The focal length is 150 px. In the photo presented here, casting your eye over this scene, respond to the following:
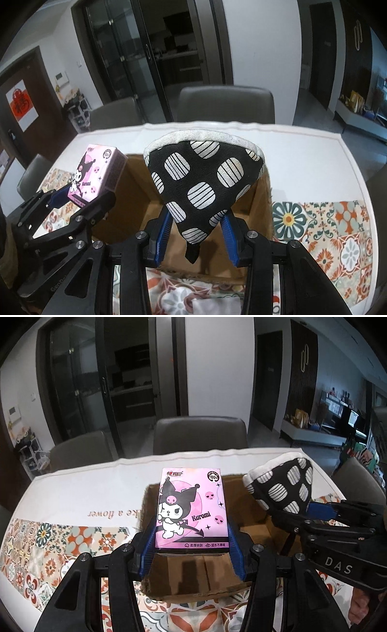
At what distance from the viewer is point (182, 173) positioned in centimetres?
9.9

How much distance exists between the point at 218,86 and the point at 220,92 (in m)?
0.030

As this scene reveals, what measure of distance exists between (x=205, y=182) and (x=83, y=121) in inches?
85.40

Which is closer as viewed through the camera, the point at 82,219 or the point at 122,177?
the point at 82,219

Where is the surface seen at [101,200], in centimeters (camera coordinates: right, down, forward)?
(-8.4, 3.0, 11.1)

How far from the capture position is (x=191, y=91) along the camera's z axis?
1.693ft

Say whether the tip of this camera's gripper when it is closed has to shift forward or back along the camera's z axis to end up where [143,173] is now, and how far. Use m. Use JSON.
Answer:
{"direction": "forward", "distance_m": 0.124}

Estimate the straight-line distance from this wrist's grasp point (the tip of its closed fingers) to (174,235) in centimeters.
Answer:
17.6

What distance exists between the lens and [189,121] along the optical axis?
566 mm

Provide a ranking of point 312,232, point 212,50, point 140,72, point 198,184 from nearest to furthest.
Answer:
point 198,184
point 312,232
point 212,50
point 140,72

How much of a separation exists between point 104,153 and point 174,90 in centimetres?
312.1

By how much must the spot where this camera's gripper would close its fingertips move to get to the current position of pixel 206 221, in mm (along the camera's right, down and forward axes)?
(7, 3, -27)

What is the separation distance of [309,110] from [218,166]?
2.608 meters

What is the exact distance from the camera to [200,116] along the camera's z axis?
54.4cm

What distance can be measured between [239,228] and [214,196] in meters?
0.027

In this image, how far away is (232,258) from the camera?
0.071 m

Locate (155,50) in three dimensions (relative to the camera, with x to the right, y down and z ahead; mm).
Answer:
(-974, -2772, 2690)

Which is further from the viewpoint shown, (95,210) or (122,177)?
(122,177)

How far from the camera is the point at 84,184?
0.401 feet

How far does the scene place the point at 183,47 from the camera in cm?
258.5

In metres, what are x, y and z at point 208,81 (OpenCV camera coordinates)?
(0.135, -0.862, 1.331)

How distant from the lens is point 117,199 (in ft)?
0.749

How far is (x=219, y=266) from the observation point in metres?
0.219

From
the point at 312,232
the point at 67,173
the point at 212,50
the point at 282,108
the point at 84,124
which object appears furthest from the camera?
the point at 84,124

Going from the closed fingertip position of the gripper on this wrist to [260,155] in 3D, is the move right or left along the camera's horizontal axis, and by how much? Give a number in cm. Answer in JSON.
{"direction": "right", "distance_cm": 4.2}

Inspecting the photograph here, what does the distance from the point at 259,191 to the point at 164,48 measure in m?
3.836

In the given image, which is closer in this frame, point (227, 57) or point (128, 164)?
point (128, 164)
